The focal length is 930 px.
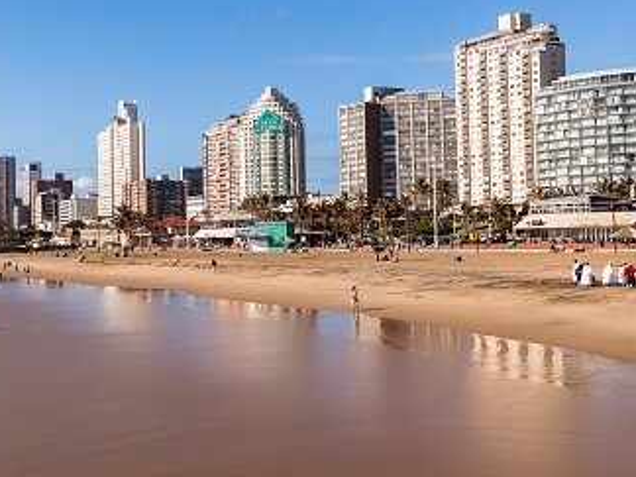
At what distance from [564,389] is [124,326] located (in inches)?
741

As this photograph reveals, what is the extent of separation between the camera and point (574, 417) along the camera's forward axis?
572 inches

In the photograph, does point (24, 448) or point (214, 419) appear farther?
point (214, 419)

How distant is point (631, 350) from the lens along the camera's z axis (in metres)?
22.5

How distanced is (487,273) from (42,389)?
118 ft

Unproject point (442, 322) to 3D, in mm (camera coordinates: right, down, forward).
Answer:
(3758, 2610, 30181)

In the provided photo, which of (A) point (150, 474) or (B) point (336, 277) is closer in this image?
(A) point (150, 474)

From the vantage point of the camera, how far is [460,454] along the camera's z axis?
12180mm

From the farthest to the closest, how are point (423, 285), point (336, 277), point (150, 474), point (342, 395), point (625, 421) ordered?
point (336, 277) → point (423, 285) → point (342, 395) → point (625, 421) → point (150, 474)

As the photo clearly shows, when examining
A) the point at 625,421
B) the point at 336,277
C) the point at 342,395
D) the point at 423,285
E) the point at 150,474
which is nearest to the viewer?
the point at 150,474

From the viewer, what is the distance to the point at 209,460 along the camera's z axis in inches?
468

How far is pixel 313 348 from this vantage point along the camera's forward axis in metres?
24.5

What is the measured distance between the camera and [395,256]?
75008 mm

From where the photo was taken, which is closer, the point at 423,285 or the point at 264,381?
the point at 264,381

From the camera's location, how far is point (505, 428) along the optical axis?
1374 centimetres

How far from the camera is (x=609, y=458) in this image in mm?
11982

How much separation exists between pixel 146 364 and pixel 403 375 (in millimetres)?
6177

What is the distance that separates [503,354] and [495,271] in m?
30.4

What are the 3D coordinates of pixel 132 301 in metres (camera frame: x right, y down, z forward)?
(-9.76, 3.32, 48.24)

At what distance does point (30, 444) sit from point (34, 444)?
0.06 m

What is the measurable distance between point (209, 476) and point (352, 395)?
604 cm

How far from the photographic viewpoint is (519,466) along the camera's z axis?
454 inches

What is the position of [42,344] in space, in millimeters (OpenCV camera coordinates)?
(-8056, 3120, 26590)
